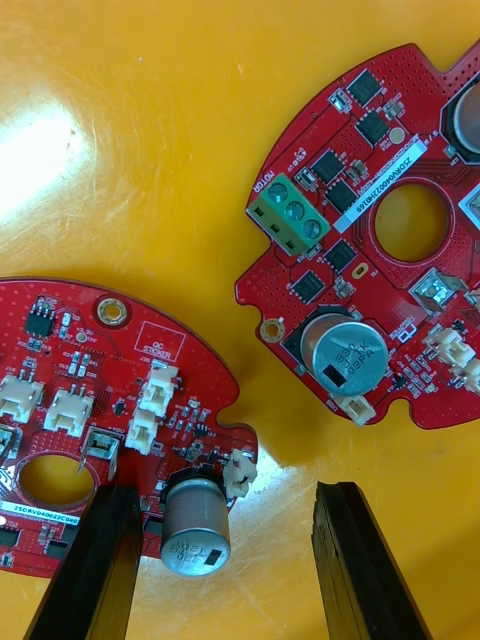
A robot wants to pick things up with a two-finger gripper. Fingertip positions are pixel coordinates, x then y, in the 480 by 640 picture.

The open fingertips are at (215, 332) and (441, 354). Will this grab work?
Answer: Yes

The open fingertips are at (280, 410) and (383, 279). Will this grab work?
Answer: Yes

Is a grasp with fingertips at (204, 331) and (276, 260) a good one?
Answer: No

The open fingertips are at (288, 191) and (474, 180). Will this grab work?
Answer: No

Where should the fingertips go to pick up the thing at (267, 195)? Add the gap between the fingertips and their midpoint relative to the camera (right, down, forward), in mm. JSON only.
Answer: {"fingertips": [[235, 267], [330, 169]], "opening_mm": 31, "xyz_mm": [12, -21, 89]}

